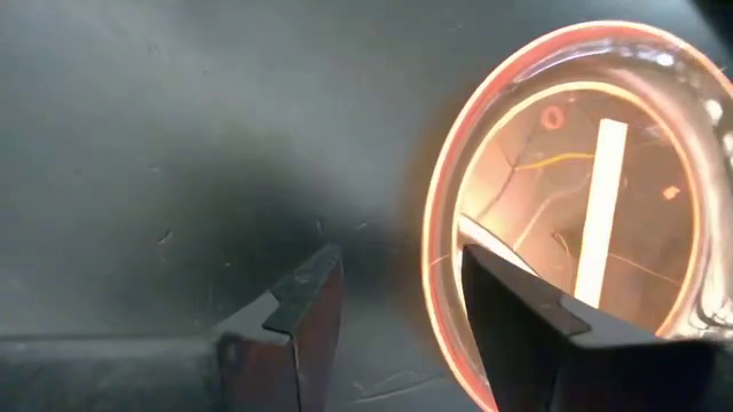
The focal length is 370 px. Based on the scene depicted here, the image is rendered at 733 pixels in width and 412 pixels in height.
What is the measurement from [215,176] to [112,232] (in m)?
0.033

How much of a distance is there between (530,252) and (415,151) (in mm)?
57

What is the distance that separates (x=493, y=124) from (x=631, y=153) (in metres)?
0.062

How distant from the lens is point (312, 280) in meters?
0.079

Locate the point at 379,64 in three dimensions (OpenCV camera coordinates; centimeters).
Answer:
(0.5, -4.7, 12.6)

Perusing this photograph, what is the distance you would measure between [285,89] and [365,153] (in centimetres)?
3.3

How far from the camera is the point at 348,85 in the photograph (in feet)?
0.406

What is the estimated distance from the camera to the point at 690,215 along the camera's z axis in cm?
15.2

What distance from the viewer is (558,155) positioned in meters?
0.138

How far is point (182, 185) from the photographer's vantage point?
110 mm

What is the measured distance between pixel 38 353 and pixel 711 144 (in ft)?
0.702

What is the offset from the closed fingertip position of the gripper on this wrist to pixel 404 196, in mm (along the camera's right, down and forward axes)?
(3, -21, 19)

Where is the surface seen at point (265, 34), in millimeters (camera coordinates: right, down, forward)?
(-32, -53, 117)

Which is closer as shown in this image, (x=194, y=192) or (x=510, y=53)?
(x=194, y=192)

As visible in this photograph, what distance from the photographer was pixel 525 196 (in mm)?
135

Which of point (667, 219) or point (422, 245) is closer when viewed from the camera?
point (422, 245)

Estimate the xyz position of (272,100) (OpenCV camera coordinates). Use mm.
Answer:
(-30, -33, 117)

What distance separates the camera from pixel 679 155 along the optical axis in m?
0.151

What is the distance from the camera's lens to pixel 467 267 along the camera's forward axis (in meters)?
0.100

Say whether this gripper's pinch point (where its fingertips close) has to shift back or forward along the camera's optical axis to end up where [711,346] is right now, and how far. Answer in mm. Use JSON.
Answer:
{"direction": "back", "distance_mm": 71}

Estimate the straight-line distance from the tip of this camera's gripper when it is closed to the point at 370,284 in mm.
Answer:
20

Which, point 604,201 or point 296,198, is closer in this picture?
point 296,198

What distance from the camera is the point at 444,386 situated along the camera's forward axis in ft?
0.432

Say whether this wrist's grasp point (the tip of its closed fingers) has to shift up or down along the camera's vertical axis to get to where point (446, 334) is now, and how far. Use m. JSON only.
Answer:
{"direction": "down", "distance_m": 0.028}

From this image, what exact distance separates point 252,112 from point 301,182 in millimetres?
27
